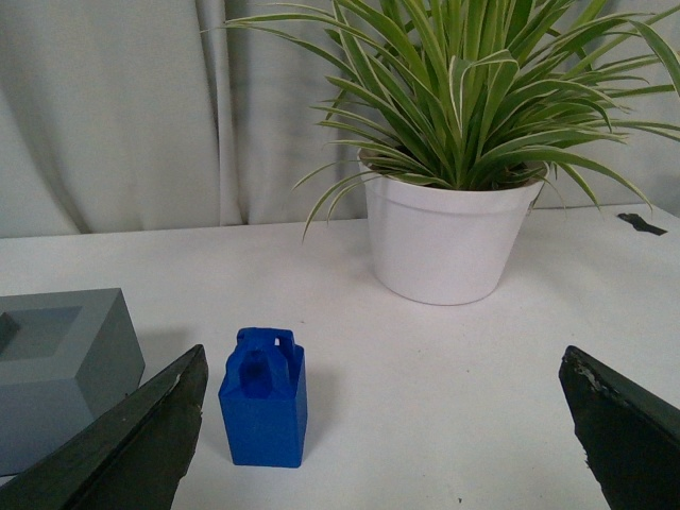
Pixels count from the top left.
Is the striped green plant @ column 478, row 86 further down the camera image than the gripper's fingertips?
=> No.
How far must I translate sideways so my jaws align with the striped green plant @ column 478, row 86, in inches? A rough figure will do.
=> About 4 inches right, I think.
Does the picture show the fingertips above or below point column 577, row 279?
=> The fingertips appear below point column 577, row 279 in the picture.
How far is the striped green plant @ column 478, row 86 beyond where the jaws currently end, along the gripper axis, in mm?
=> About 269 millimeters.
